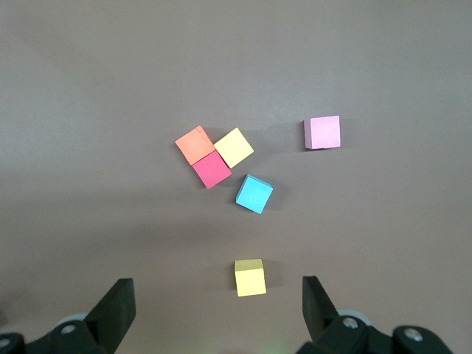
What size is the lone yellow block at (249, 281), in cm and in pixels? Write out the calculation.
Real size ≈ 7.7 cm
Edge pixels: (247, 260), (251, 295)
Size in the image = √((251 - 247)² + (295 - 260)²) = 35 px
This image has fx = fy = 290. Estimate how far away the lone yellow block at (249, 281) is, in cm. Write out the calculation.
Depth = focal length · real size / size in the image = 290 · 7.7 / 35 = 63.8 cm
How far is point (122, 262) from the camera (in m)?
0.68
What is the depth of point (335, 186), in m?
0.66
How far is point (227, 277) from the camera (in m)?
0.69
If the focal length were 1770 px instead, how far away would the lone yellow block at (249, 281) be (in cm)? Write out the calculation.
Depth = focal length · real size / size in the image = 1770 · 7.7 / 35 = 389.4 cm
